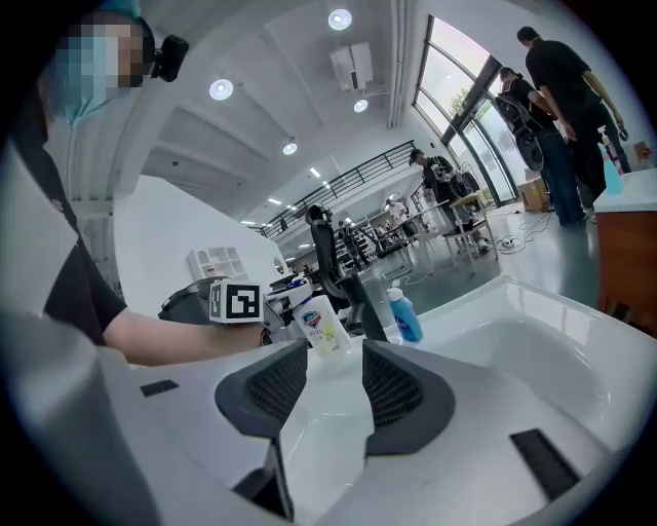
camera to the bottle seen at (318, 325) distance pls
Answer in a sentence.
Measured from the camera, the bottle seen at (318, 325) is 32.5 cm away.
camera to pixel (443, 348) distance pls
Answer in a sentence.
Measured from the camera, pixel (443, 348) is 22.0 cm away.
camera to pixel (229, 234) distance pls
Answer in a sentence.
Measured from the camera, pixel (229, 234) is 311.0 cm away.
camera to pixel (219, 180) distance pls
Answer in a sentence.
Measured from the camera, pixel (219, 180) is 486.4 cm away.
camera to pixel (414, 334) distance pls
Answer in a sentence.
Measured from the camera, pixel (414, 334) is 27.1 cm away.
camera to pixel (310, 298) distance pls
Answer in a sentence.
Measured from the camera, pixel (310, 298) is 32.8 cm away.
